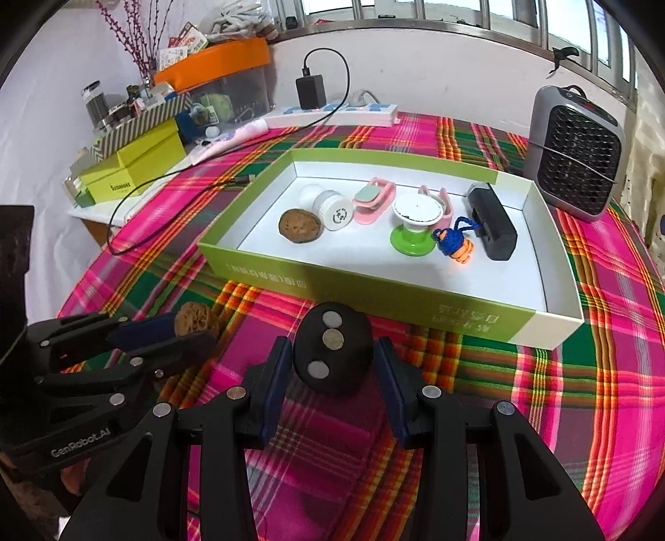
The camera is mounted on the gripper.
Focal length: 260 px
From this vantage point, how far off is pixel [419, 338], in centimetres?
13.1 centimetres

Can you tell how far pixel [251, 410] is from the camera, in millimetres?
71 millimetres

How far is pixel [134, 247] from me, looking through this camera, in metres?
0.232 metres

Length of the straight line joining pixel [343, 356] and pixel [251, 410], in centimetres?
5.1 centimetres

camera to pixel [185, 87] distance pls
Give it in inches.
14.8 inches

